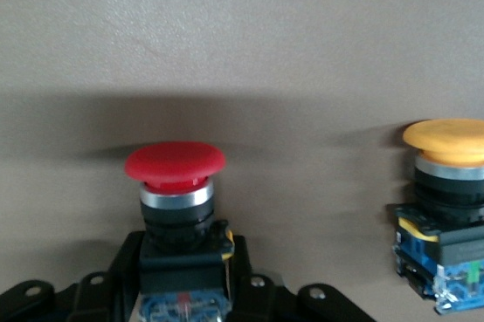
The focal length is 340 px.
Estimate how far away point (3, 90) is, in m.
0.139
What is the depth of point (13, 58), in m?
0.138
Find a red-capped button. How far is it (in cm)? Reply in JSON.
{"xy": [178, 166], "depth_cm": 12.3}
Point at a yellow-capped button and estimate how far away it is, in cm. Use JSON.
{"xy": [456, 143], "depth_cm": 13.6}
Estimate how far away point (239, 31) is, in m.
0.144
